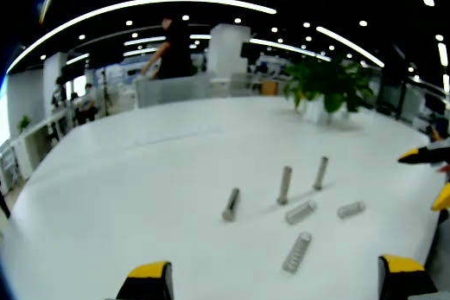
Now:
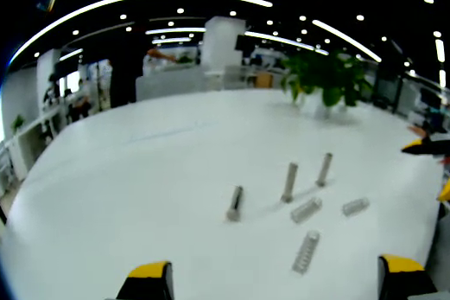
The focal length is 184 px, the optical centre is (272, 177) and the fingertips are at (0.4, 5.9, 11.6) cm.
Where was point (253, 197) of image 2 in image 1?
[250, 199]
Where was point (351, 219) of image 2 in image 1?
[346, 221]
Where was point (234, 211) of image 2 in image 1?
[230, 212]
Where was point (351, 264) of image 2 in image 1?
[345, 266]
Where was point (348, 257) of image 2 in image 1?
[341, 258]
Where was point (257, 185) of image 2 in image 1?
[255, 188]
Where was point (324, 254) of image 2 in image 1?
[316, 255]
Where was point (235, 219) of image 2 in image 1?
[230, 219]
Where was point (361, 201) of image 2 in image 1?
[358, 205]
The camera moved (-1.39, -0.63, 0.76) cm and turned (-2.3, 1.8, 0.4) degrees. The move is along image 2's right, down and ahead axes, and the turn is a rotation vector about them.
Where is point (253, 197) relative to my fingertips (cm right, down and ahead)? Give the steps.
In image 1: (250, 199)
Lens distortion: small
Without the rotation = (250, 199) rotated by (2.3, -1.8, -0.4) degrees = (244, 192)
Parallax in x = 244 - 253 = -9 px, too small to triangulate
Estimated depth ≈ 26.1 cm
Right of the camera = (x - centre x) × depth / focal length = (253 - 272) × 26.1 / 184 = -2.7 cm
Down from the camera = (y - centre y) × depth / focal length = (197 - 177) × 26.1 / 184 = 2.8 cm
Offset = (right, down, depth) - fingertips = (-2.7, 2.8, 26.1) - (0.4, 5.9, 11.6) = (-3.1, -3.1, 14.5) cm
Between the fingers? no
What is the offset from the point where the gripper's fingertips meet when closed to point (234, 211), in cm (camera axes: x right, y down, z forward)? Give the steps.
In image 1: (230, 212)
Lens distortion: small
Without the rotation = (230, 212) rotated by (2.3, -1.8, -0.4) degrees = (224, 205)
Parallax in x = 224 - 234 = -10 px
Pixels from centre = 224 - 272 = -48 px
Depth = (focal length × move right - pixels from centre × move ahead) / parallax = (184 × (-1.39) - (-48) × 0.76) / (-10) = (-255.76 - (-36.48)) / (-10) = -219.28 / (-10) = 21.9 cm
Right of the camera = (x - centre x) × depth / focal length = (234 - 272) × 21.9 / 184 = -4.5 cm
Down from the camera = (y - centre y) × depth / focal length = (211 - 177) × 21.9 / 184 = 4.0 cm
Offset = (right, down, depth) - fingertips = (-4.5, 4.0, 21.9) - (0.4, 5.9, 11.6) = (-4.9, -1.9, 10.3) cm
Between the fingers? no
